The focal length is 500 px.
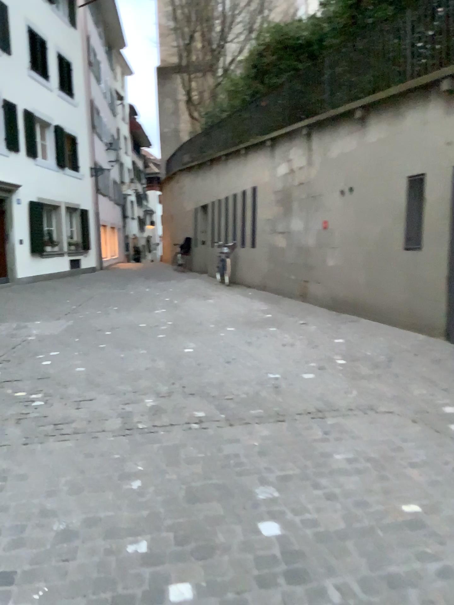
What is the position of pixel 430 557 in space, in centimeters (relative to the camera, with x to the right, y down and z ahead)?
(82, 105, 201)

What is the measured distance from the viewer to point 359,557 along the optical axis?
2031mm

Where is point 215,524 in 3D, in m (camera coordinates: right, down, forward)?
(-0.05, 1.06, 2.31)

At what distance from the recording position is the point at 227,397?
4234 millimetres

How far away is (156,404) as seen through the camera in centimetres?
414

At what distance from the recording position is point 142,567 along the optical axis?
2.05 meters

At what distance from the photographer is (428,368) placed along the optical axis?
479 cm

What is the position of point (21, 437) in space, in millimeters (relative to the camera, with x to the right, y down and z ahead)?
(-1466, 1013, 3578)

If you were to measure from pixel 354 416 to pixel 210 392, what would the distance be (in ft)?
4.31

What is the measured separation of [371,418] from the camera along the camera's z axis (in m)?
3.55

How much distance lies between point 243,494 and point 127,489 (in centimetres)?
64

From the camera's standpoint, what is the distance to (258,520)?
7.64 feet

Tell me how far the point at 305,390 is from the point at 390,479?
5.59 ft

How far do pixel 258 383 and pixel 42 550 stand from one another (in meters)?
2.66

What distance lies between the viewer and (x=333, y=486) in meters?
2.60

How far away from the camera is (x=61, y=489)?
276 cm

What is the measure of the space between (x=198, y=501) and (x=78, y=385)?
262cm
